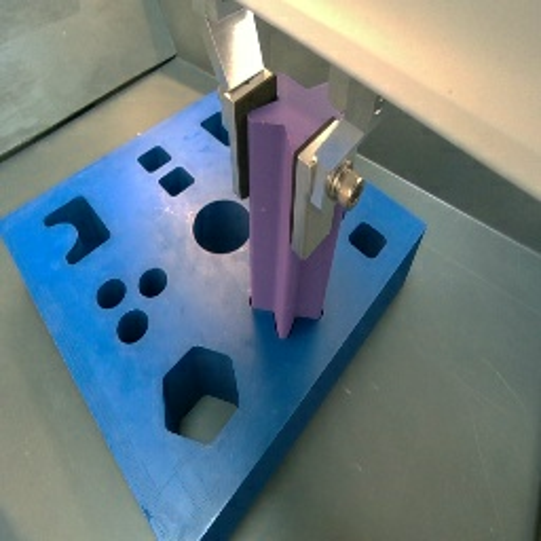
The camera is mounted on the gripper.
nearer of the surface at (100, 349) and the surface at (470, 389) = the surface at (100, 349)
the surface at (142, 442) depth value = 16.2 cm
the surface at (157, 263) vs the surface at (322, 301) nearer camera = the surface at (322, 301)
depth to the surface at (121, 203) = 25.0 cm
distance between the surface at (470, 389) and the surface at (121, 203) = 27.2 cm
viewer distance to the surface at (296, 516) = 19.0 cm
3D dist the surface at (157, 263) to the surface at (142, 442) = 9.0 cm
